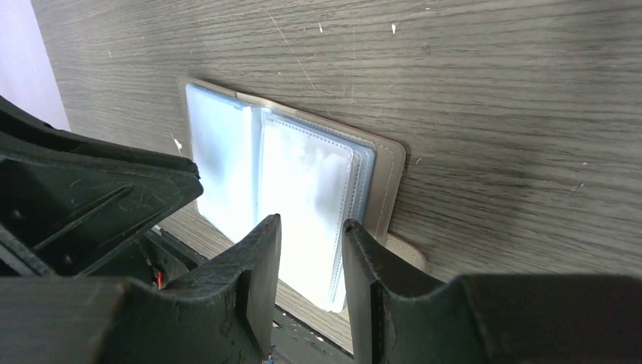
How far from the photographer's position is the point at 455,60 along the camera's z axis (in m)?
0.108

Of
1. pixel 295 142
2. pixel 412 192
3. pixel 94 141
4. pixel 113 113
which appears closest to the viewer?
pixel 412 192

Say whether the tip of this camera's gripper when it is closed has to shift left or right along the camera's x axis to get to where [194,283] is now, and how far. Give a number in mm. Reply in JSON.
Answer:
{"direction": "left", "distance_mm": 25}

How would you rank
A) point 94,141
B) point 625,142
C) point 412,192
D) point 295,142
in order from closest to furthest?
point 625,142 → point 412,192 → point 295,142 → point 94,141

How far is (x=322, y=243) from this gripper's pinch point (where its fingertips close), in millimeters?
22

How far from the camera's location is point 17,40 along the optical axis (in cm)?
45.7

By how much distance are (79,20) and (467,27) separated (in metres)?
0.369

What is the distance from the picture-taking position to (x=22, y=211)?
14.7 cm

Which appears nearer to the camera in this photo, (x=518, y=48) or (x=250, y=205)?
(x=518, y=48)

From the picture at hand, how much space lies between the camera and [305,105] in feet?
0.515

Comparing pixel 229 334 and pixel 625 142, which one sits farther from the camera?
pixel 625 142

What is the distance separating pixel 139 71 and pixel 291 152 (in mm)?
180

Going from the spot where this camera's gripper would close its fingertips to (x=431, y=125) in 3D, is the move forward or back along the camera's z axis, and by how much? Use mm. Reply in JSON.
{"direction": "back", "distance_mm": 30}

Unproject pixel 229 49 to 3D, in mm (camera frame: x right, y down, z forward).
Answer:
(-49, -76, 181)

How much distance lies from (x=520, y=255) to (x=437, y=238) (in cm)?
2.9

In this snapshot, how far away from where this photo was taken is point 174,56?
0.727ft

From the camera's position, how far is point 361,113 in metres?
0.138

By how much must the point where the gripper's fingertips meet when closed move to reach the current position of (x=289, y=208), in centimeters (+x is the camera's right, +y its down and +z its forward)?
(-1.2, -0.6, 2.8)

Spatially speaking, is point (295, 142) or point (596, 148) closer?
point (596, 148)

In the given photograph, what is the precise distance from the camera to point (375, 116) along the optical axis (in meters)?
0.134

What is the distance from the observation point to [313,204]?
163mm

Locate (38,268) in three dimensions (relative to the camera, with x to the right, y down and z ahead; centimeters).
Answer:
(-12.7, 3.8, 14.8)

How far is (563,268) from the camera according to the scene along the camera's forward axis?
10.5 cm

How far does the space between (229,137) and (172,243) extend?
0.606 ft

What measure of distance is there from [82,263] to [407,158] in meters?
0.166

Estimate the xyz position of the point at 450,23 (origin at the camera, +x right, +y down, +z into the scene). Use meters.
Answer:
(0.043, -0.053, 0.105)

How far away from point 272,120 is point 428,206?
86 mm
